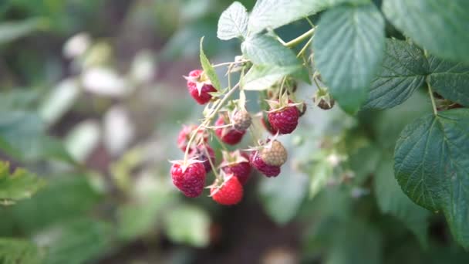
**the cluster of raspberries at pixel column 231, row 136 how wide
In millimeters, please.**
Something like 59 mm.

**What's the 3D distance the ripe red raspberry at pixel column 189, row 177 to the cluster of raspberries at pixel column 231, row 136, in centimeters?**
Somewhere around 4.1 cm.

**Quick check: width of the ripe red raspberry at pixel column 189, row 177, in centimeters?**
Something like 1.7 cm.

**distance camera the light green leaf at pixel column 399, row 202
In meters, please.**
The depth is 0.439 m.

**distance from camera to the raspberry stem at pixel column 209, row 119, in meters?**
Approximately 0.347 m.

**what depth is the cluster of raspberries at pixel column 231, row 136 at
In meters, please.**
The camera is 0.382 m from the cluster of raspberries at pixel column 231, row 136.

